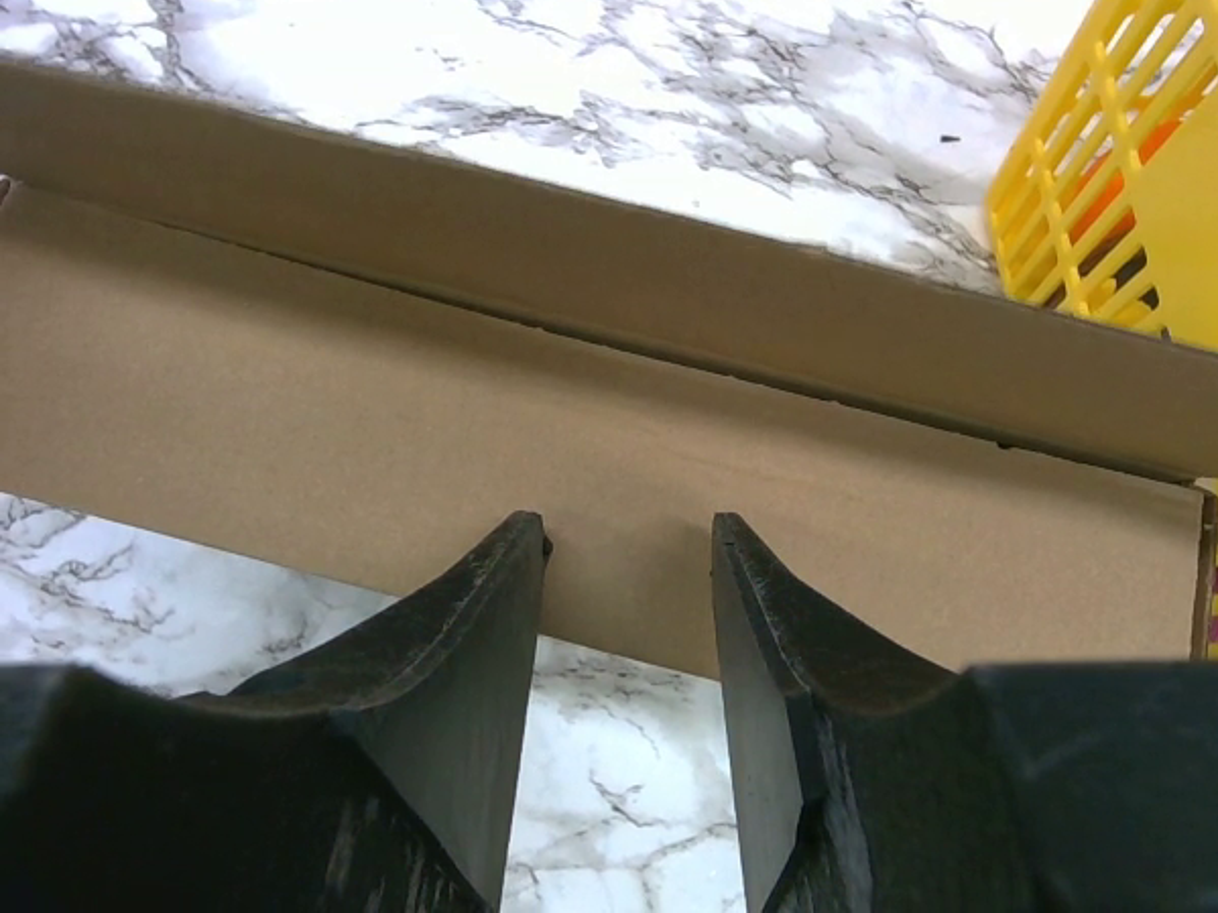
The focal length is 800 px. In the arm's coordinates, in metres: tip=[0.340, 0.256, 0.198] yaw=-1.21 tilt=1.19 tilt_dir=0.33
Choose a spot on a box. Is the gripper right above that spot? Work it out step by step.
Box: pixel (299, 348)
Going straight down, the gripper lands at: (622, 541)
Gap right in the picture ≈ -0.065 m
Gap up in the picture ≈ 0.038 m
Picture right, in the arm's axes = (cos(yaw), sin(yaw)) = (cos(-1.21), sin(-1.21)) = (0.353, -0.936)
Picture up, in the arm's axes = (-sin(yaw), cos(yaw)) = (0.936, 0.353)
Move = gap right × picture right + gap up × picture up = -0.065 × (0.353, -0.936) + 0.038 × (0.936, 0.353) = (0.013, 0.074) m
Goal = tip + move = (0.340, 0.256) + (0.013, 0.074) = (0.353, 0.330) m
Distance to move = √(0.013² + 0.074²) = 0.075 m
Lined up (within 0.02 m)? 0.075 ≥ 0.02, so no
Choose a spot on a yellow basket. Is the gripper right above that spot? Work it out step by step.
Yellow basket: pixel (1145, 192)
Going straight down, the gripper lands at: (622, 541)
Gap right in the picture ≈ 0.174 m
Gap up in the picture ≈ 0.127 m
Picture right, in the arm's axes = (cos(yaw), sin(yaw)) = (cos(-1.21), sin(-1.21)) = (0.353, -0.936)
Picture up, in the arm's axes = (-sin(yaw), cos(yaw)) = (0.936, 0.353)
Move = gap right × picture right + gap up × picture up = 0.174 × (0.353, -0.936) + 0.127 × (0.936, 0.353) = (0.180, -0.118) m
Goal = tip + move = (0.340, 0.256) + (0.180, -0.118) = (0.520, 0.138) m
Distance to move = √(0.180² + (-0.118)²) = 0.215 m
Lined up (within 0.02 m)? 0.215 ≥ 0.02, so no
